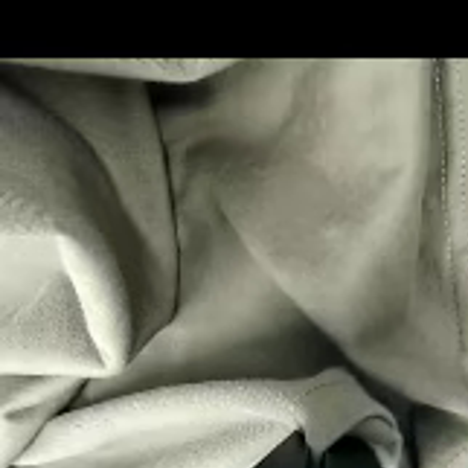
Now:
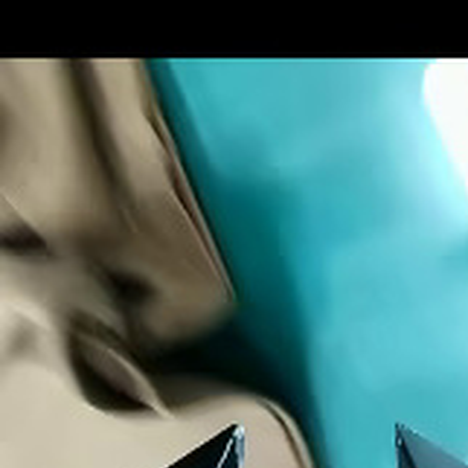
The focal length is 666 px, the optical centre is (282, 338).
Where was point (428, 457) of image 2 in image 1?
on the gripper
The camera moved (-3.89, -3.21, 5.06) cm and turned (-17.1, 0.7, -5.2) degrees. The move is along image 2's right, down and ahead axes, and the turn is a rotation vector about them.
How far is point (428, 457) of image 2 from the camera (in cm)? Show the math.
Same point in image 1: it moves with the camera, so can't triangulate
Estimated depth ≈ 14.7 cm
